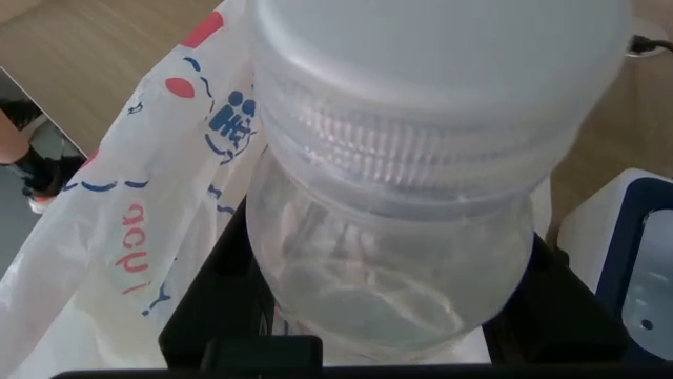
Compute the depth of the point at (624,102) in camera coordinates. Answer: 29.6 cm from the camera.
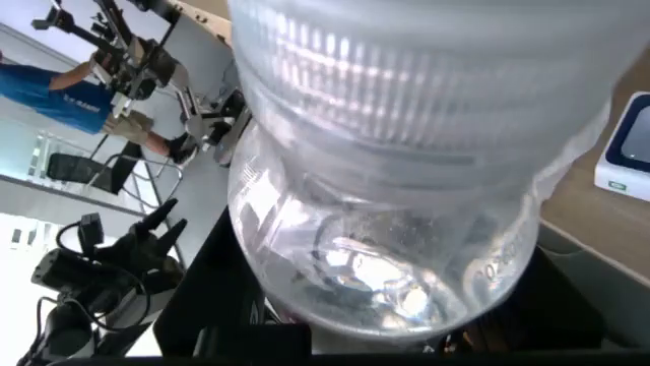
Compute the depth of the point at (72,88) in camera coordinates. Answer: 212.7 cm from the camera.
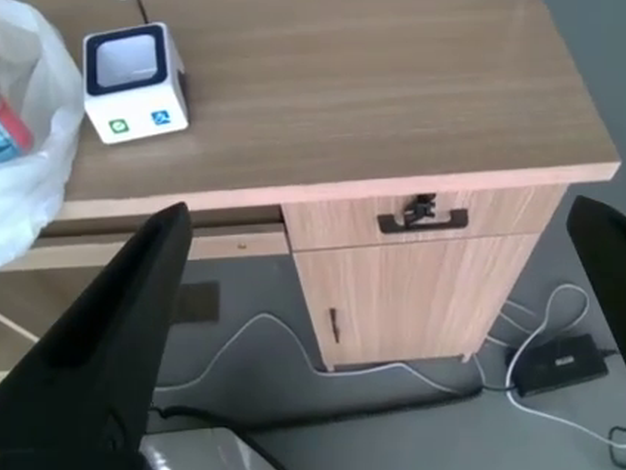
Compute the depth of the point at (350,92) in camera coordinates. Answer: 60.2 cm from the camera.
